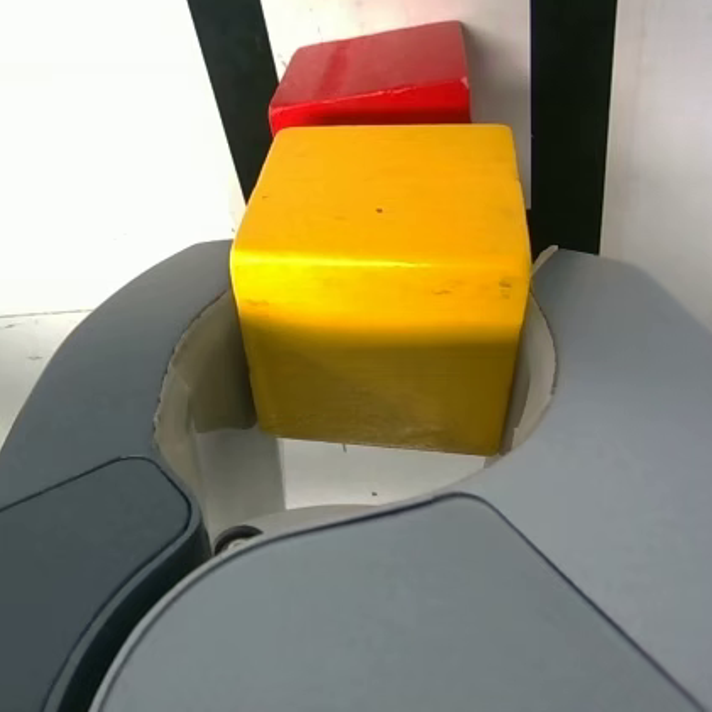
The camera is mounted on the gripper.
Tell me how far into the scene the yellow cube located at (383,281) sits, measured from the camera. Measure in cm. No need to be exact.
9 cm
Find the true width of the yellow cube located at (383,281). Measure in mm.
41 mm
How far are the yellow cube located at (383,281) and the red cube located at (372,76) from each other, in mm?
63 mm
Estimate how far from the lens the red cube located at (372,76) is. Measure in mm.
135 mm
